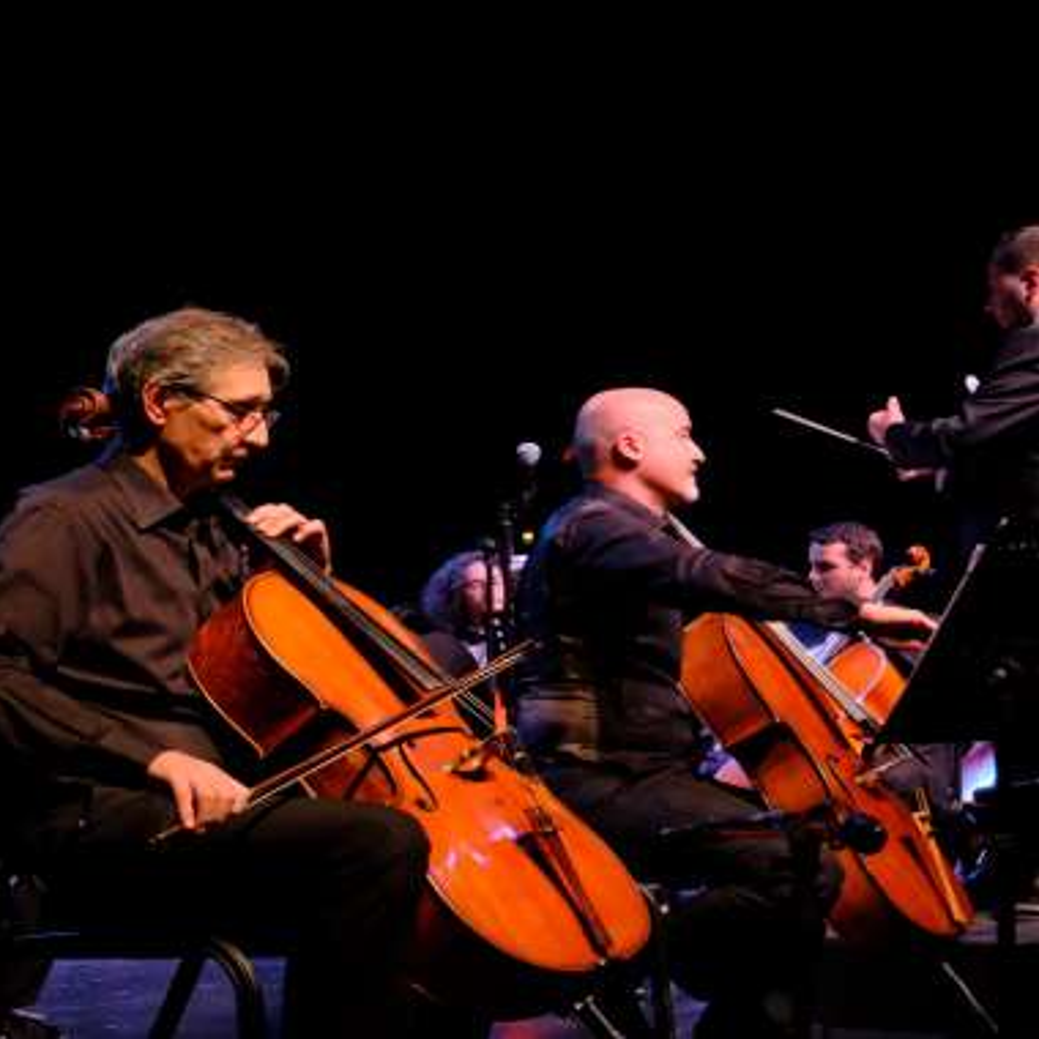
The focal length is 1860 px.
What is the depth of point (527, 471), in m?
5.004
